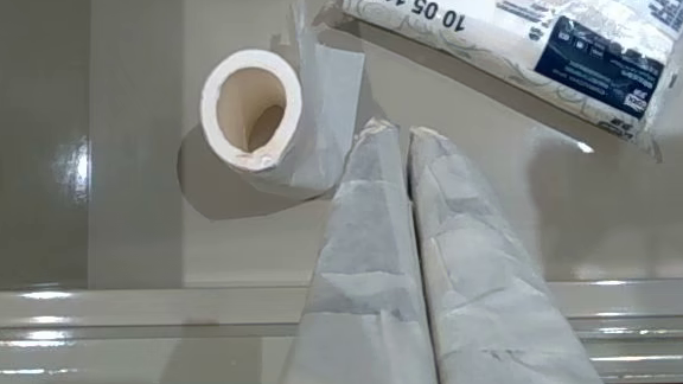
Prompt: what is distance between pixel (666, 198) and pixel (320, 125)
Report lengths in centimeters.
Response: 22.3 centimeters.

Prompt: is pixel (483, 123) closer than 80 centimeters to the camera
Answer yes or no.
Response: Yes.

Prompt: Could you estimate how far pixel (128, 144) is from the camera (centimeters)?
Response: 49.9 centimeters.

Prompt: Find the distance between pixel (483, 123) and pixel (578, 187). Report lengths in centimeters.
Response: 7.2 centimeters.

